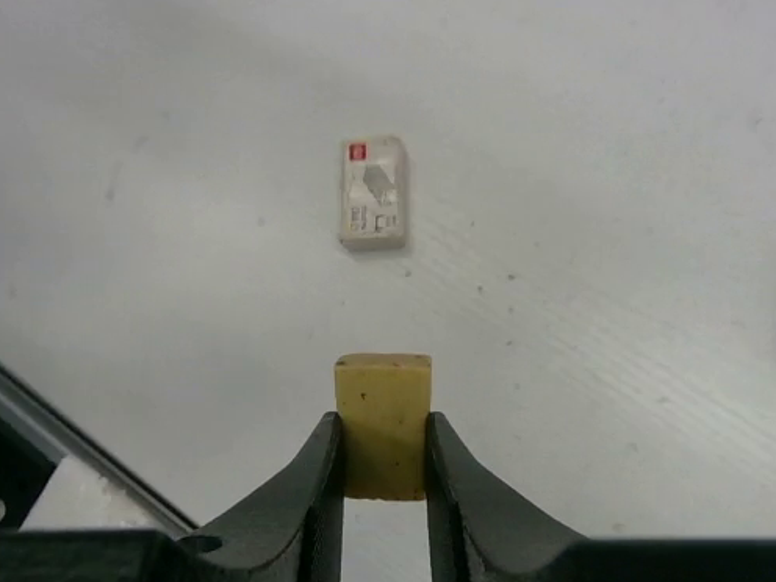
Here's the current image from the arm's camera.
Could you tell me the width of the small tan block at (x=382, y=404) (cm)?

1.9 cm

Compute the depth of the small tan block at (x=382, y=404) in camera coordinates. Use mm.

140 mm

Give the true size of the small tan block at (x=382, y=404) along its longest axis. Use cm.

3.4 cm

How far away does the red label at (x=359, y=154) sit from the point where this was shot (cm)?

30.9 cm

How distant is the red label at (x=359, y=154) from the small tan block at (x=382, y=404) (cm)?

20.2 cm

